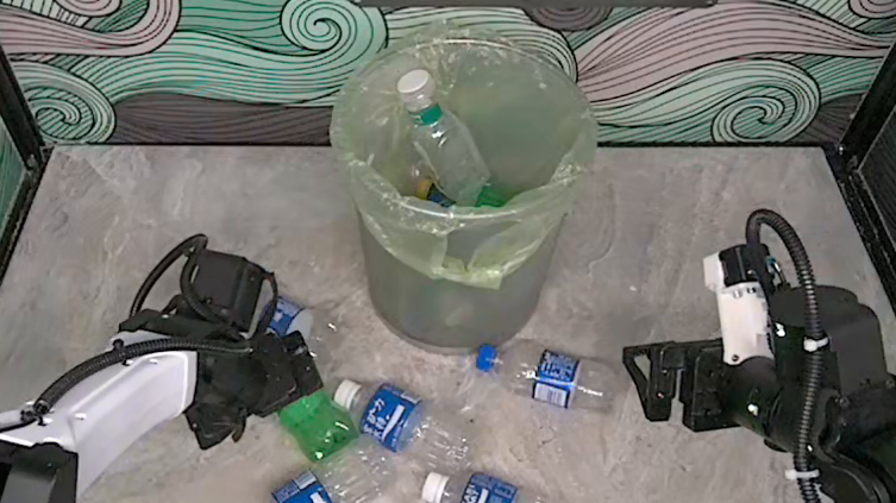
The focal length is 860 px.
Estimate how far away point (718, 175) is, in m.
1.209
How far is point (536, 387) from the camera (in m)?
0.944
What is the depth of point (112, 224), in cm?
114.7
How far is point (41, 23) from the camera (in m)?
1.118
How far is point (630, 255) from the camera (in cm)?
111.8
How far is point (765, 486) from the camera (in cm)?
91.3
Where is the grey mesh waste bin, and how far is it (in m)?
(424, 302), 0.965 m
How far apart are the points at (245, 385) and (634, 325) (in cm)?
50.1
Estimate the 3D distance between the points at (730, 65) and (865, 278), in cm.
32.6
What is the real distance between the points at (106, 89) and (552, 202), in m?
0.702
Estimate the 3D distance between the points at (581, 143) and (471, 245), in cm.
14.9
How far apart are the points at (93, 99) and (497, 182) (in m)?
0.588
